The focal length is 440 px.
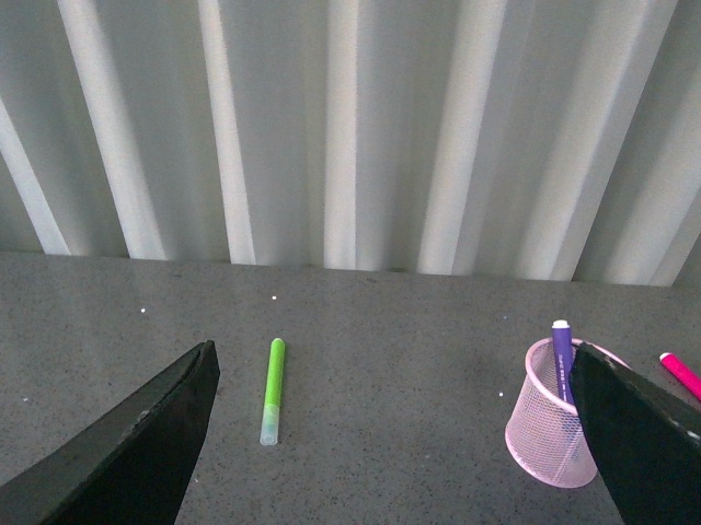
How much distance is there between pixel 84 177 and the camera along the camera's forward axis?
638 mm

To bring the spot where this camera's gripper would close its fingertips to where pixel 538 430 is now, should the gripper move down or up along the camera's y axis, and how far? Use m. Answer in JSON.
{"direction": "down", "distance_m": 0.113}

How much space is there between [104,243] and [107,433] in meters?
0.730

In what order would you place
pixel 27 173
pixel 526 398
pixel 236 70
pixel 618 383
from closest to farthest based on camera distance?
pixel 618 383 < pixel 526 398 < pixel 236 70 < pixel 27 173

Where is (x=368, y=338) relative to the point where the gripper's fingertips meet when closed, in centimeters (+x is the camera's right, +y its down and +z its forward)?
(1.3, 6.4, 43.3)

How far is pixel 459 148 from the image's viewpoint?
21.90 inches

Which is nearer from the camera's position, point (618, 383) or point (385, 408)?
point (618, 383)

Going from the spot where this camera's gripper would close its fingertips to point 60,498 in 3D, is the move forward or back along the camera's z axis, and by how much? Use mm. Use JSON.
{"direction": "back", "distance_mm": 45}

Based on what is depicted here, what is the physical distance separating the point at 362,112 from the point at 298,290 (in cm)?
25.3

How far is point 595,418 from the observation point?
0.294 feet

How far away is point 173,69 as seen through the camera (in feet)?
1.807

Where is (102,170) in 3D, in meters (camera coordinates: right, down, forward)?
(-0.355, -0.142, 0.621)

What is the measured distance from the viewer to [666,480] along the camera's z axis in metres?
0.072

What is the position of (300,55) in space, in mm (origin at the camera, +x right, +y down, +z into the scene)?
(-61, -263, 534)

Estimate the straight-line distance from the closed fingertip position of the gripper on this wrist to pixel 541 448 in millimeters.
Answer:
333

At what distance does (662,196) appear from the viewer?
1.951 ft

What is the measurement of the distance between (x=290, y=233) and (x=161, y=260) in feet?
0.663

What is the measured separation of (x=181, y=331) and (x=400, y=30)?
0.440 meters

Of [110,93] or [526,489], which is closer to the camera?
[526,489]

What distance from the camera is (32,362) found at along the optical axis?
0.475 m

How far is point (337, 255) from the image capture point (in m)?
0.658

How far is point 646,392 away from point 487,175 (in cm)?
54.5

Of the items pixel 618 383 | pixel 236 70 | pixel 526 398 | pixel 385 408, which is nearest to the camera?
pixel 618 383

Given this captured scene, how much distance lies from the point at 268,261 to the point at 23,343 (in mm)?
322

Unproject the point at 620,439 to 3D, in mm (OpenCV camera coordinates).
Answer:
(51, 33, 83)

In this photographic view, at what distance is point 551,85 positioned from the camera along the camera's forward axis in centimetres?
55.4
